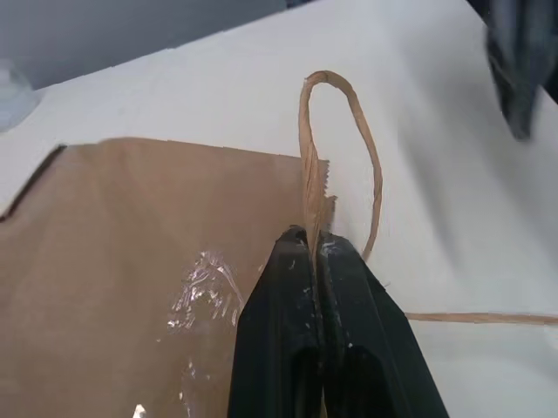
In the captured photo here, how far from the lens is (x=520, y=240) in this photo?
16.2 cm

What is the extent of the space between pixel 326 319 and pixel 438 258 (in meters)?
0.126

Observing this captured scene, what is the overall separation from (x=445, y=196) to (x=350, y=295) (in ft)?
0.487

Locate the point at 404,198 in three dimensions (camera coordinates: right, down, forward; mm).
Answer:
(72, -7, 195)

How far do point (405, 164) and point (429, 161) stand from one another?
0.014m

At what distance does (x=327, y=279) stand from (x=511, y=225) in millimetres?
145

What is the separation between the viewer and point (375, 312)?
0.064m

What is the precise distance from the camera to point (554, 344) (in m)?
0.130

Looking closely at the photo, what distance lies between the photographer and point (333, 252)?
7.6cm

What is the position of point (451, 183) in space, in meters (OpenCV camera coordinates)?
(0.098, -0.016, 0.193)

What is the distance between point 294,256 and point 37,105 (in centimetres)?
62.9

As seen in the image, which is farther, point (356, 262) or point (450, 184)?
point (450, 184)

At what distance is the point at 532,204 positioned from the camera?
17.1 centimetres

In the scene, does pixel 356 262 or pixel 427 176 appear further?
pixel 427 176

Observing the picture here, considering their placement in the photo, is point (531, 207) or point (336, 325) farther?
point (531, 207)

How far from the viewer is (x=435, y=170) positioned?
0.661ft

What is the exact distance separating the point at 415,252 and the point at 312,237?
109mm

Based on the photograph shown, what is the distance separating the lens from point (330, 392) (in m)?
0.063

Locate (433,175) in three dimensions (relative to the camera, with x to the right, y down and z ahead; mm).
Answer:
(91, -21, 200)

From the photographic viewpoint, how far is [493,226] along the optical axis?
6.70 inches

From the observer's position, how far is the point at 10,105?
0.512m
